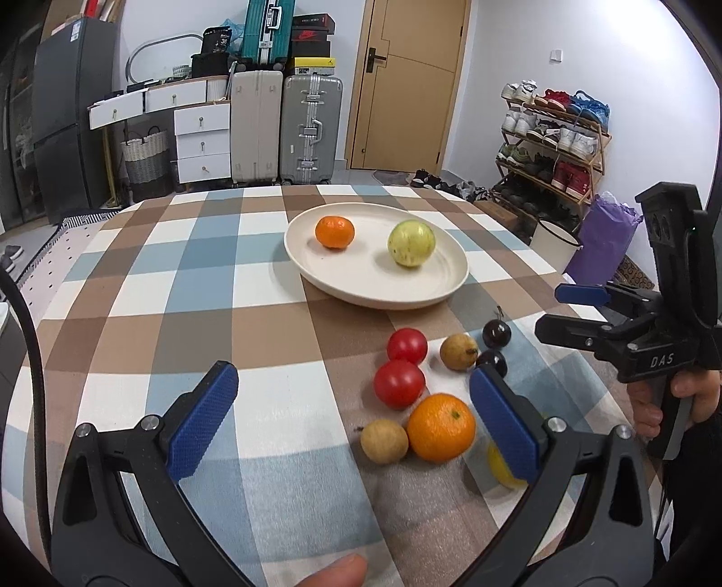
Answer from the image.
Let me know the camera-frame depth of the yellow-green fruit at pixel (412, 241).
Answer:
It's about 27.3 centimetres away.
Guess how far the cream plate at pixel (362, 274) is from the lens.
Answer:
I'd estimate 28.0 centimetres.
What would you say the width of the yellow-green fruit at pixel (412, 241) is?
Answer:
I'd estimate 5.1 centimetres.
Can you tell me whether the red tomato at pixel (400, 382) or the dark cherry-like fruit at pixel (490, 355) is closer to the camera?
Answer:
It's the red tomato.
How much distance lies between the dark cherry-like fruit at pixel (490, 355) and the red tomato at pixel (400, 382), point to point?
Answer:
Roughly 8.2 centimetres.
